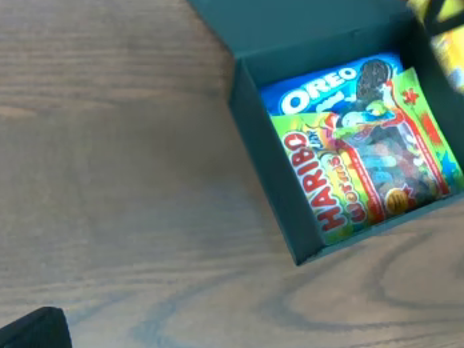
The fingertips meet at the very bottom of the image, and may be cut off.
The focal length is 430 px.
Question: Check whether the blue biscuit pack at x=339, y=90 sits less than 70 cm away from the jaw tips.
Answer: yes

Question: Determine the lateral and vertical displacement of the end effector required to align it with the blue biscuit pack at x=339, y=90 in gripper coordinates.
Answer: right 7.8 cm, then down 4.4 cm

